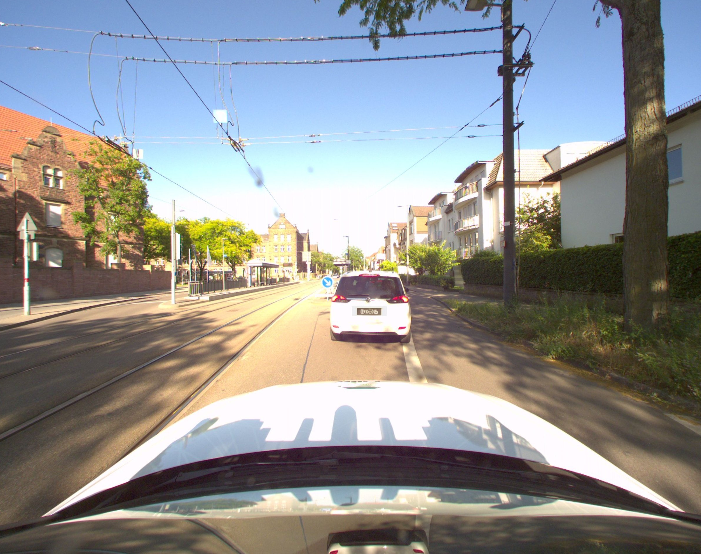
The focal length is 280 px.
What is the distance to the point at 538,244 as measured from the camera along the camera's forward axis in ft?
52.4

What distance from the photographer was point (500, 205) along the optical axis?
2325cm

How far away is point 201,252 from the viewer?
5259cm

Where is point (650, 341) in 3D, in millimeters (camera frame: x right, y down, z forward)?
(4585, 966, 4308)

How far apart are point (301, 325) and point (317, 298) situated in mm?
7721

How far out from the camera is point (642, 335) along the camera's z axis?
14.2 ft

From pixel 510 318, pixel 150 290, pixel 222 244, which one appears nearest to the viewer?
pixel 510 318

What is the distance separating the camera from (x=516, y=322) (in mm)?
6586

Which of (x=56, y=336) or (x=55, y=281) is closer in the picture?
(x=56, y=336)

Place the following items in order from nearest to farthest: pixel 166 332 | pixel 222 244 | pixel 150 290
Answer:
pixel 166 332 → pixel 150 290 → pixel 222 244

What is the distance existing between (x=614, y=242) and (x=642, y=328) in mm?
16296

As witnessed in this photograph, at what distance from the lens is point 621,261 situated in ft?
15.6

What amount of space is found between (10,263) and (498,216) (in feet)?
106

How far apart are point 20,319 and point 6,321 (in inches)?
22.4

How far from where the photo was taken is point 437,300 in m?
16.4

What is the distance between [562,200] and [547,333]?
1486 cm

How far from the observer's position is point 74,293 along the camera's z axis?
2032cm

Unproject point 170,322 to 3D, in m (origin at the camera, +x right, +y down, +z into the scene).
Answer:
(-6.30, 1.56, 10.06)

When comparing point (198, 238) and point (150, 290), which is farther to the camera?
point (198, 238)

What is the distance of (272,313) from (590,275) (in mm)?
11332

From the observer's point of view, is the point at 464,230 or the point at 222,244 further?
the point at 222,244

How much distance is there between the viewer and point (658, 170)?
4336mm

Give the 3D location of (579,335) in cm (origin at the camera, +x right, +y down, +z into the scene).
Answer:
(404, 102, 498)
